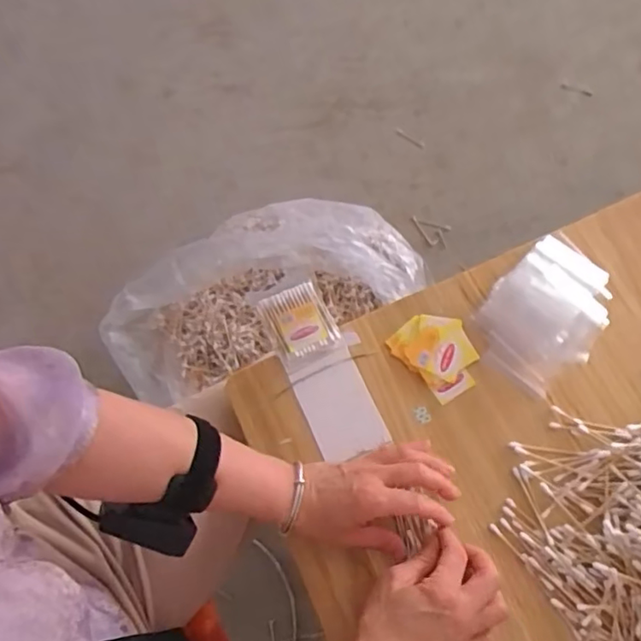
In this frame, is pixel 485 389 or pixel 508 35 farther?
pixel 508 35

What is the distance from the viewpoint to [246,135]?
1.373 meters

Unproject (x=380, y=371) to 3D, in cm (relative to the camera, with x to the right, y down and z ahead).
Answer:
(5.7, 4.8, 53.3)

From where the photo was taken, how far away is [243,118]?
4.558ft

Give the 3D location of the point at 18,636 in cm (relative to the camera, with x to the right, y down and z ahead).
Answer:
(-12.9, 13.6, 24.9)

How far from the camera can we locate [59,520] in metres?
0.481

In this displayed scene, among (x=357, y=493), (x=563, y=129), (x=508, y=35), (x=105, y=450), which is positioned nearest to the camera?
(x=105, y=450)

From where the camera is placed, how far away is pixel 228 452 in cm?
43.3

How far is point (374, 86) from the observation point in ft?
4.407

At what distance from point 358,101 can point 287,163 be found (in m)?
0.226

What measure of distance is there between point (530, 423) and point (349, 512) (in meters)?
0.183

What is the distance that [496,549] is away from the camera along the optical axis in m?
0.454

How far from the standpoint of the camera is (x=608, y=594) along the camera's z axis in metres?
0.420

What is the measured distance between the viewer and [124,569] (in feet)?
1.548

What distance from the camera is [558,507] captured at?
45.9cm

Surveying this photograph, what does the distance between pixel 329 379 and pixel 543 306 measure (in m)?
0.204

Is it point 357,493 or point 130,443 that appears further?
point 357,493

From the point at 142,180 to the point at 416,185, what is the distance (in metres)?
0.636

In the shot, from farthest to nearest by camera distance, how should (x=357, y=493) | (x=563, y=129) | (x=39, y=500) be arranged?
1. (x=563, y=129)
2. (x=39, y=500)
3. (x=357, y=493)

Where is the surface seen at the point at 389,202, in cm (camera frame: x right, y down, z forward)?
(14.3, -23.7, 120.1)

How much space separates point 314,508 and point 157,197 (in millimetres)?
1091

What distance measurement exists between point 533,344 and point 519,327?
0.019 metres
